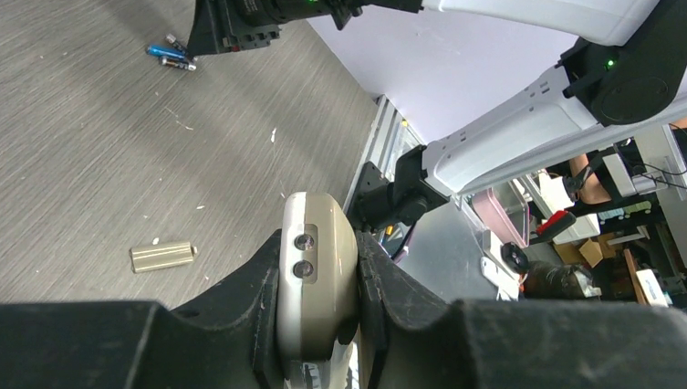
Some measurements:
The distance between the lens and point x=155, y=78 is 43.7 cm.
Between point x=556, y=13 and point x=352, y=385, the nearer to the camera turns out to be point x=556, y=13.
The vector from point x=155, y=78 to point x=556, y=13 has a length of 40.7 cm.
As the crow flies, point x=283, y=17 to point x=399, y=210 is 29.8 cm.
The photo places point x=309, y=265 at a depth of 10.1 cm.
